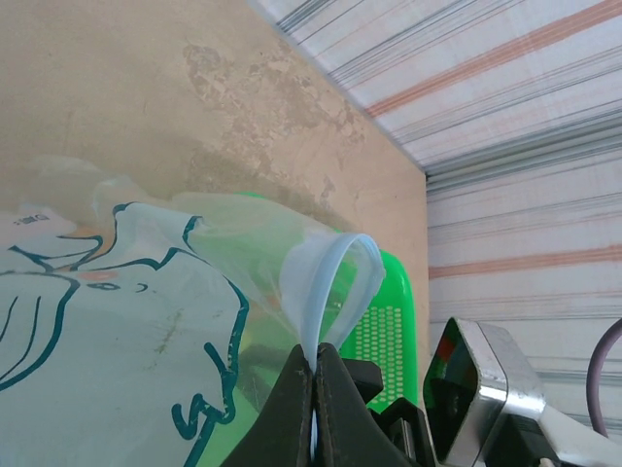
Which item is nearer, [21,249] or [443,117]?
[21,249]

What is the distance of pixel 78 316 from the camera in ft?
1.042

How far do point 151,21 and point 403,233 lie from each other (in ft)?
1.927

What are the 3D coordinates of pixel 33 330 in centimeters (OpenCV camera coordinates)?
(-21.6, 7.8, 29.6)

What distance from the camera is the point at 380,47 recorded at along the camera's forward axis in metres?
0.647

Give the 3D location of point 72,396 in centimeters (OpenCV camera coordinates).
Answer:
(-18.4, 13.0, 29.4)

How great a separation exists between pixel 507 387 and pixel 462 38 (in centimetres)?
64.8

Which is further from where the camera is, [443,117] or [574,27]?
[443,117]

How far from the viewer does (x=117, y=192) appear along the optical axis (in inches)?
13.84

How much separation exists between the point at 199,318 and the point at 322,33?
510mm

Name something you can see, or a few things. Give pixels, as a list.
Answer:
- pale blue zipper [317,297]

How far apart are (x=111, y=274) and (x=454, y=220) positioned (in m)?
0.808

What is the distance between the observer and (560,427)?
119 mm

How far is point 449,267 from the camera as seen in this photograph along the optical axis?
2.969ft

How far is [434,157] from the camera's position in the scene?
0.940 metres

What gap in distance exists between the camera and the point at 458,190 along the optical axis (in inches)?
37.45

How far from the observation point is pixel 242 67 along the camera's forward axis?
509mm

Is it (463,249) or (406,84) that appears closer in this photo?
(406,84)
